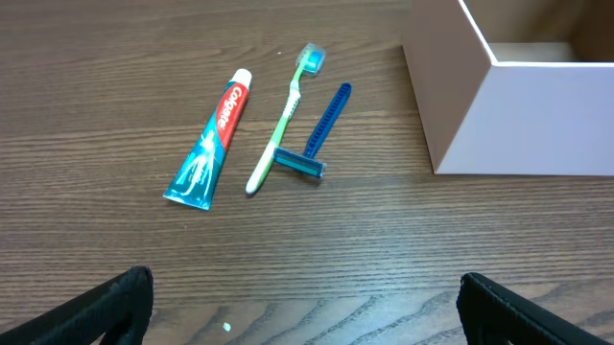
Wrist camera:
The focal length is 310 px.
Imagine arms parked at each side of the frame. Which arm, left or right, would need to stretch less to reach the toothpaste tube? Answer in JSON.
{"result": "left"}
If the gripper sweeps from the far right of the camera view to the far left, does it pass the toothpaste tube after or before passing its current position? Answer in JSON.
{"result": "after"}
